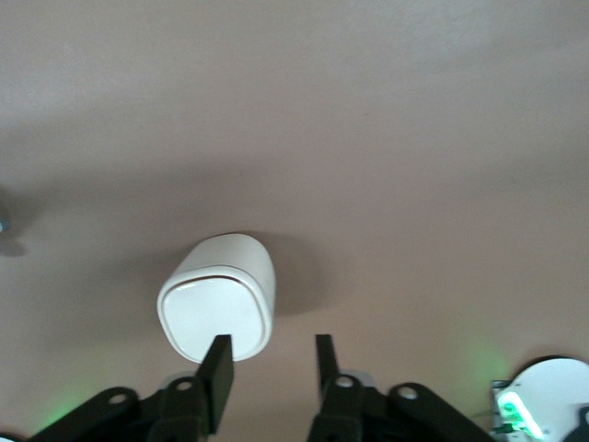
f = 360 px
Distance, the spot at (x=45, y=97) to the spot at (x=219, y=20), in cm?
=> 25.3 cm
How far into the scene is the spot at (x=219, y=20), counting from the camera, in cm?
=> 43.1 cm
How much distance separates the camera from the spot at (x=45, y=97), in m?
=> 0.463 m
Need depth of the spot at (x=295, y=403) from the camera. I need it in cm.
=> 64.6 cm
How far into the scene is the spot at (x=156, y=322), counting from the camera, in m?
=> 0.585 m
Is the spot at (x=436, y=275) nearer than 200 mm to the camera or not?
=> no
